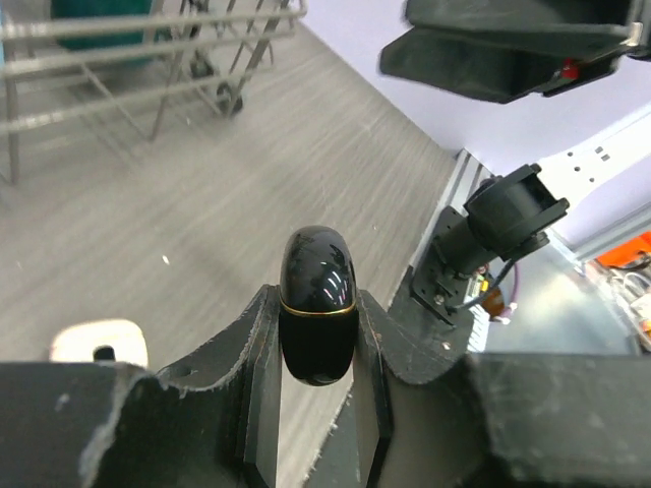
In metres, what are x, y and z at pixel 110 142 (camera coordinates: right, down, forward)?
(-0.193, -0.092, 0.353)

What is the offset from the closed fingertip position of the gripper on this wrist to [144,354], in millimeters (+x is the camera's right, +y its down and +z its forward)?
(-114, 52, 108)

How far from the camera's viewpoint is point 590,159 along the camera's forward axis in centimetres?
40.1

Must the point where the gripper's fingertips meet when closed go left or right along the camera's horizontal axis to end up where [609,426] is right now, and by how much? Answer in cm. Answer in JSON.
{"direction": "right", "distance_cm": 2.5}

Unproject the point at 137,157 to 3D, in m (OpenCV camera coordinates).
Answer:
(-0.171, -0.081, 0.361)

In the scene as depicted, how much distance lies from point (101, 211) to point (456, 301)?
0.378 metres

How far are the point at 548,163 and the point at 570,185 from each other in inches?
1.21

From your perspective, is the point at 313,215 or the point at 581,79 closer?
the point at 581,79

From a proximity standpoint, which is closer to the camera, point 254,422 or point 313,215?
point 254,422

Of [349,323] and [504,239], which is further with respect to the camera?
[504,239]

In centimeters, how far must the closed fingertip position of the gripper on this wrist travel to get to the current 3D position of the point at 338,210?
31.9

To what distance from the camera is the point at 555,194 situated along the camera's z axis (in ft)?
1.315

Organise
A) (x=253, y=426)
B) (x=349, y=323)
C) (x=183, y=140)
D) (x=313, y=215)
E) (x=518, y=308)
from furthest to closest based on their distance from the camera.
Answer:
(x=518, y=308) → (x=313, y=215) → (x=183, y=140) → (x=349, y=323) → (x=253, y=426)

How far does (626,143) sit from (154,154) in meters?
0.465

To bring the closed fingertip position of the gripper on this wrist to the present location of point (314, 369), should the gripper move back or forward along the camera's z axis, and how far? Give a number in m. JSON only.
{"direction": "back", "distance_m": 0.028}

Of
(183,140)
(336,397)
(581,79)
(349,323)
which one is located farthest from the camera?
(183,140)

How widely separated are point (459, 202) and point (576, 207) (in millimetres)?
254

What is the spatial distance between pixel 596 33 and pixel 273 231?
0.987ft

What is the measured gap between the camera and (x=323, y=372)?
4.81 inches

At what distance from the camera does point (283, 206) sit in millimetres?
422

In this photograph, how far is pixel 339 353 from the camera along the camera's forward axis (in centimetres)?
11.9

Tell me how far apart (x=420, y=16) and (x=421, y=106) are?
0.596 meters

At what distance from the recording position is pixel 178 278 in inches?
12.53

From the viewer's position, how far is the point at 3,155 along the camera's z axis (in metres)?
0.298

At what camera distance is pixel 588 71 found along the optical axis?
18.2 cm

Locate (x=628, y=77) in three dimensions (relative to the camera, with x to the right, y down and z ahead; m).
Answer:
(0.446, -0.249, 0.584)

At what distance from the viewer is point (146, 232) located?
325mm
